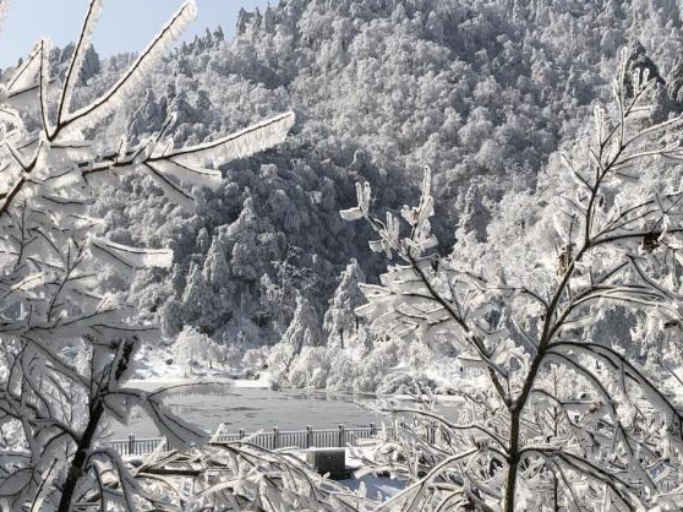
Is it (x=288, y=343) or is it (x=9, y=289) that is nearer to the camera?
(x=9, y=289)

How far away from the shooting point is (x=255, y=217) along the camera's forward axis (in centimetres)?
7926

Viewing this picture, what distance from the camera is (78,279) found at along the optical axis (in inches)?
73.6

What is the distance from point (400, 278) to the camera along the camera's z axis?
280cm

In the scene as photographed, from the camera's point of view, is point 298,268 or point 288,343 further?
point 298,268

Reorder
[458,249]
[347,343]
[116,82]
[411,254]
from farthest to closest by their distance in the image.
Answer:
1. [458,249]
2. [347,343]
3. [411,254]
4. [116,82]

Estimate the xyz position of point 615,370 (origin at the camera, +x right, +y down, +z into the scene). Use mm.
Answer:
(969, 403, 2421)

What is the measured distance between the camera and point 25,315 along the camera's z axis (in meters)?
2.02

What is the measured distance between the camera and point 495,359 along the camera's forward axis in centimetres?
261

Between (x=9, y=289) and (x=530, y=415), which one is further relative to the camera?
(x=530, y=415)

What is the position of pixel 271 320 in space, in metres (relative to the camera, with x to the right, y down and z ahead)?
(-7.78, 7.04, 72.89)

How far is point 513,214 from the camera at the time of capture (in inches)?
2584

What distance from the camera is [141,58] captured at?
4.05 ft

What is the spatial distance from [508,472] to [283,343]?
2074 inches

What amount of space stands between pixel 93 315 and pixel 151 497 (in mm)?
567

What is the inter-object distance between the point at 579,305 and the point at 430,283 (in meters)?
0.58

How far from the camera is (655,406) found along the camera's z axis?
2.28 meters

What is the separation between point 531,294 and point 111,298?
1.60 meters

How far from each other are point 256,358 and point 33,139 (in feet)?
195

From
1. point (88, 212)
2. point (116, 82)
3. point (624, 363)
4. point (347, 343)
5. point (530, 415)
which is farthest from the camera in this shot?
point (347, 343)

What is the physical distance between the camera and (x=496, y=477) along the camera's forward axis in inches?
115

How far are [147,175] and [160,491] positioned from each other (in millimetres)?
2000

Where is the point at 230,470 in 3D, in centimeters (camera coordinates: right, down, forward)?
(-45, 88, 273)
